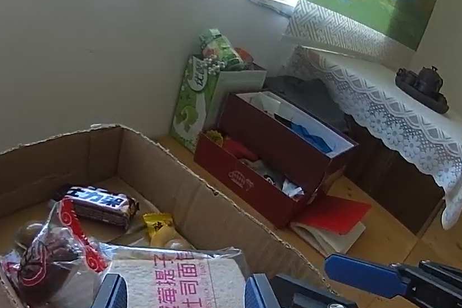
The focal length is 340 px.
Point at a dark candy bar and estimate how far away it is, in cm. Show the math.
Position in the image: (91, 202)
Edges: (64, 194), (134, 214)
Span in the image = sqrt((134 - 64)**2 + (214 - 194)**2) = 73 px
True span ~ 6.3 cm
Distance = focal length * true span / span in the image = 340 * 6.3 / 73 = 29.3 cm
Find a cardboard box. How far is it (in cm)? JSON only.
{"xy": [8, 189], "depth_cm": 27.2}
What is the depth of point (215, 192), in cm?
27.9
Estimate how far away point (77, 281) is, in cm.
21.1
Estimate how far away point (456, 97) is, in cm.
154.8
